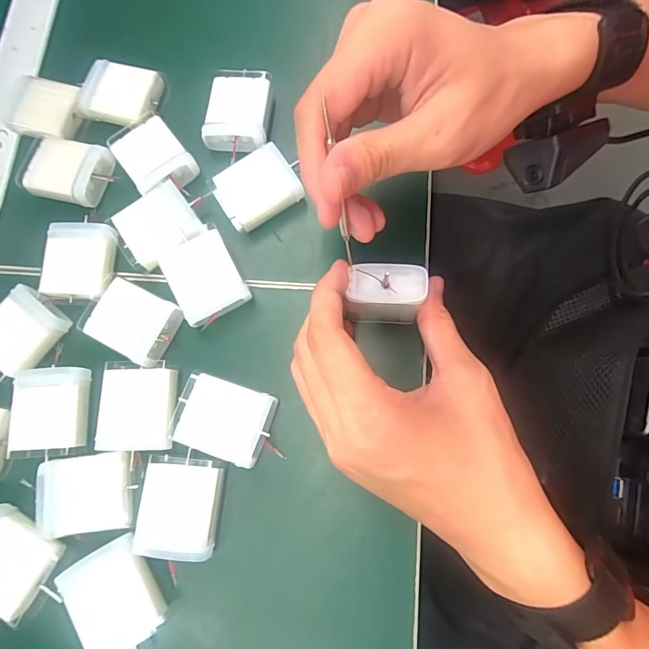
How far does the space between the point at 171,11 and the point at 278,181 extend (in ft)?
0.658

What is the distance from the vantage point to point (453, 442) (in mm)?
188

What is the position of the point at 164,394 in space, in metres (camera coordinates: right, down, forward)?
(-0.093, 0.041, 0.253)

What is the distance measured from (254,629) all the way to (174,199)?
0.258 metres

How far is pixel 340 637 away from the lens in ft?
0.755

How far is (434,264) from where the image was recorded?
429mm

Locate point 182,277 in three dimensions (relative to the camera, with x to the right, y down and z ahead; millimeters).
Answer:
(-86, -29, 264)

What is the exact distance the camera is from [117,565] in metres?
0.229

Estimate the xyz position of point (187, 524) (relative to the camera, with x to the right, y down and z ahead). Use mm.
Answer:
(-73, 107, 233)

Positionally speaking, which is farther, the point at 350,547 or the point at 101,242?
the point at 101,242

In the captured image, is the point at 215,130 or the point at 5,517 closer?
the point at 5,517

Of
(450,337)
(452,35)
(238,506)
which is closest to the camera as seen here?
(452,35)

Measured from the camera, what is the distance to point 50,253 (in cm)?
27.9

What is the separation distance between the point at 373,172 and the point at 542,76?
0.098 m

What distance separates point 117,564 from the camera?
0.753 feet

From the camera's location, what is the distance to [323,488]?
24.5 centimetres

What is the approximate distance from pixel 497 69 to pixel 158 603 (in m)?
0.306

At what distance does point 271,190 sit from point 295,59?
0.419 feet

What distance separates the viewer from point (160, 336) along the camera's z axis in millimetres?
261

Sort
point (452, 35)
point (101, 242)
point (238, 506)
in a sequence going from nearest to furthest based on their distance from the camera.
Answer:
point (452, 35), point (238, 506), point (101, 242)

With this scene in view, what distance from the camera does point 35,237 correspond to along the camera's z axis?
0.298m

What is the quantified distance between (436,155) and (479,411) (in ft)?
0.379

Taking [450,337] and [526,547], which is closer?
[526,547]
